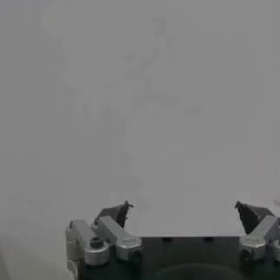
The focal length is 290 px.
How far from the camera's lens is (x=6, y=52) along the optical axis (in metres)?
0.640

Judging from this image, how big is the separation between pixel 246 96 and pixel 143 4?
30.0cm

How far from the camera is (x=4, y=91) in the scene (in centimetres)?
65.0

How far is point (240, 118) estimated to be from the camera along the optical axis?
2.073 feet

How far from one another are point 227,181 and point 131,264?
0.546m

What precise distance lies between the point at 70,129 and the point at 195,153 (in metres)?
0.286

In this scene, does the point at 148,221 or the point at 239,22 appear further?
the point at 148,221

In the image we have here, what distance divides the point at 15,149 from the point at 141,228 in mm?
334

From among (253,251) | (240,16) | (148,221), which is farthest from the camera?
(148,221)

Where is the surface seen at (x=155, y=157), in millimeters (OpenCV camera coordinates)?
(37, 40, 652)

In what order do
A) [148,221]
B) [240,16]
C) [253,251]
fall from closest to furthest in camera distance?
[253,251]
[240,16]
[148,221]

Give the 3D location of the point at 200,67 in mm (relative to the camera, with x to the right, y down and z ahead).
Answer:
(133, -159, 624)

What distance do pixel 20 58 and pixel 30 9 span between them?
0.340ft

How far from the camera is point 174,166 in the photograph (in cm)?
65.3

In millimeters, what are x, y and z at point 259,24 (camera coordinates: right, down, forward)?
(262, -252, 605)

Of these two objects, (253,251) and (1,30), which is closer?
(253,251)

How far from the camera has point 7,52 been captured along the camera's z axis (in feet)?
2.101

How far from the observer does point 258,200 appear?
0.654 metres

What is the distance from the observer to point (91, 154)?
65.9cm

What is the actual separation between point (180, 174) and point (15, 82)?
416mm

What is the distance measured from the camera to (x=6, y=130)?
660 mm

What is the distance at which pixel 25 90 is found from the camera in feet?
2.127
